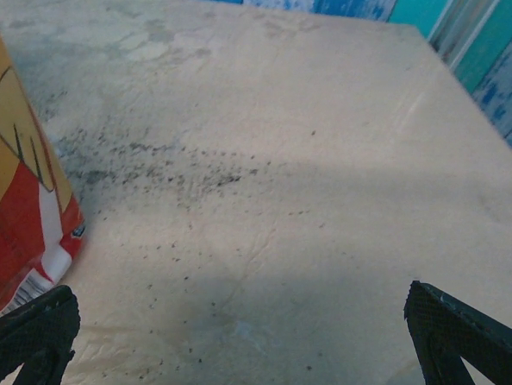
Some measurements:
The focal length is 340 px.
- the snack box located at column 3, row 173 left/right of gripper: left
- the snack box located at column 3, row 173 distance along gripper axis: 26 mm
